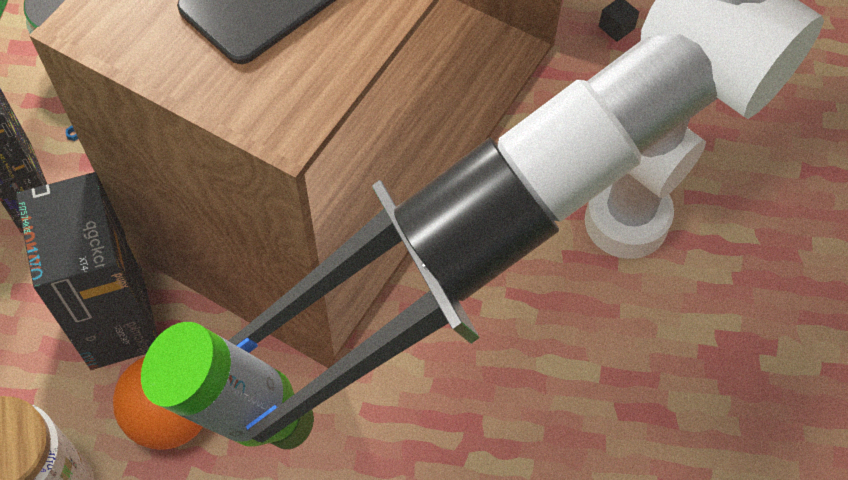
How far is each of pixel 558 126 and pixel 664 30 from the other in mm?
69

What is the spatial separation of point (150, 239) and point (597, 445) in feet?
1.370

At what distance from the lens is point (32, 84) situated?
1090 millimetres

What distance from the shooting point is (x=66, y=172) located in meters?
1.040

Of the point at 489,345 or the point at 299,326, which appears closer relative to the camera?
the point at 299,326

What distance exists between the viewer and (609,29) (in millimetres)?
1119

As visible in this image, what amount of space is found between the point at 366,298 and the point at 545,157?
18.37 inches

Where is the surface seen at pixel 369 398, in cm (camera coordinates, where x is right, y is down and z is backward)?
(-4.7, 13.6, -93.3)

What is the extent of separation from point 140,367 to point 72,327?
6.2 centimetres

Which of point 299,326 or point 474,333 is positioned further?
point 299,326

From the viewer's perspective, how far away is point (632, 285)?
3.239 feet

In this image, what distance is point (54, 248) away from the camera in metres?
0.815

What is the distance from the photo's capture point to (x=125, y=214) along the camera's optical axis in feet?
2.999

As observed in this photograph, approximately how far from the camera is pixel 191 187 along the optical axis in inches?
30.75

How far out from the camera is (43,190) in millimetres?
840

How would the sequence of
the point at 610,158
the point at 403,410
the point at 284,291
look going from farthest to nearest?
the point at 403,410 > the point at 284,291 > the point at 610,158

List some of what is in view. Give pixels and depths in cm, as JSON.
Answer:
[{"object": "bottle", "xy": [217, 385], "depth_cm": 53.5}]

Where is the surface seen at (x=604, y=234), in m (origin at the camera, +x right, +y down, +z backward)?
(0.162, -0.005, -0.978)
